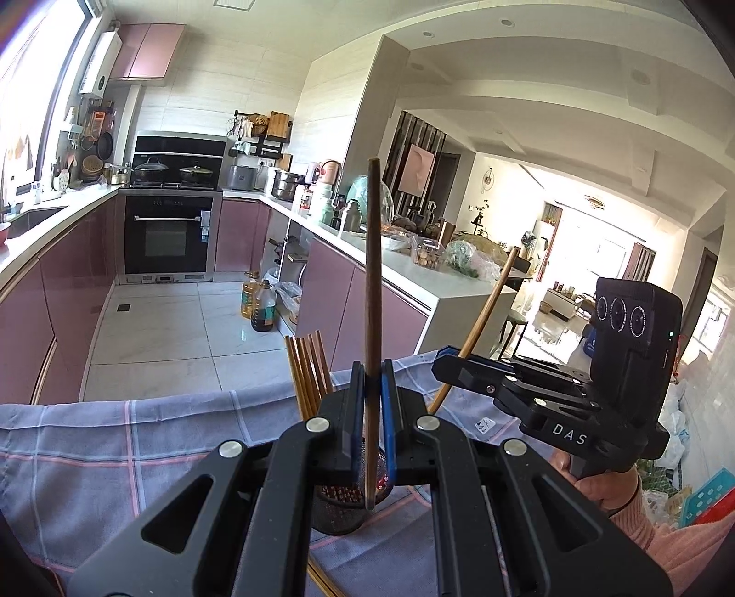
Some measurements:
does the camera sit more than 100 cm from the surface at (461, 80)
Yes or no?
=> yes
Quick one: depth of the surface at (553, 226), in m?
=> 5.326 m
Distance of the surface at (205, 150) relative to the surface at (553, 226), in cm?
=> 657.5 cm
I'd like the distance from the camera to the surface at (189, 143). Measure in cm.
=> 184.6 cm
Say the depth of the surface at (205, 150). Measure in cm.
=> 197.9 cm
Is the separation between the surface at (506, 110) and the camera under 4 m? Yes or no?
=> yes
